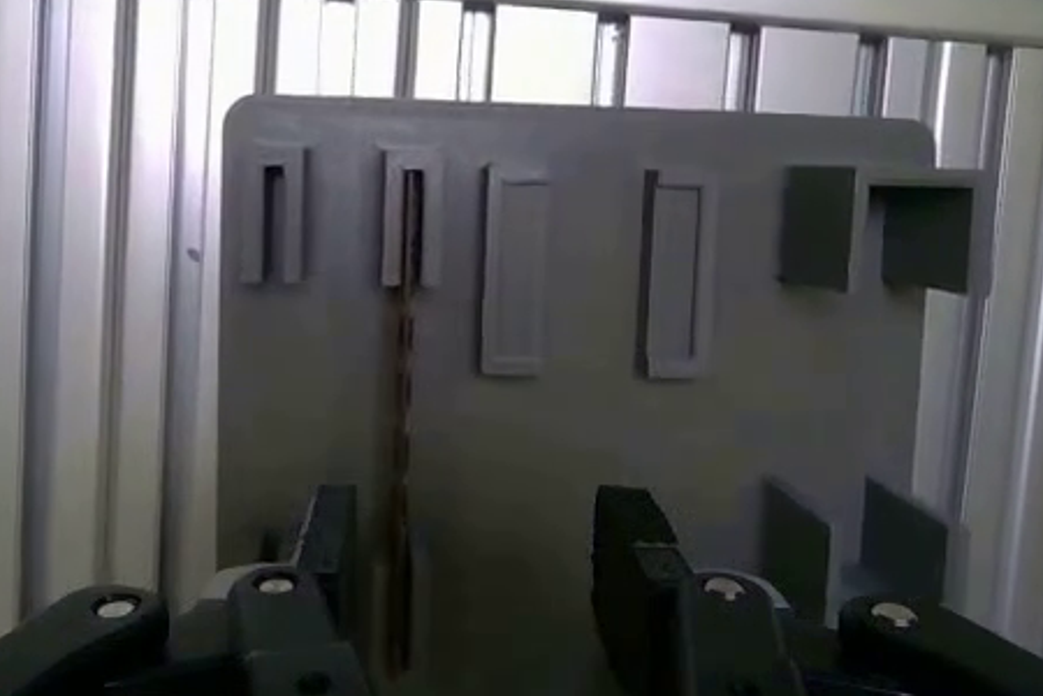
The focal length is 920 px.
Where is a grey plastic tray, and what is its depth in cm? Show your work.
Location: (670, 300)
Edge pixels: (222, 421), (912, 446)
Size in the image = sqrt((912 - 222)^2 + (446 - 421)^2) = 690 px
Actual size ≈ 20.5 cm
Depth = focal length * actual size / size in the image = 920 * 20.5 / 690 = 27.3 cm
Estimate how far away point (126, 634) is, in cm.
9.7
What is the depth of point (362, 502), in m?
0.261
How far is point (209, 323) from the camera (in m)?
0.262
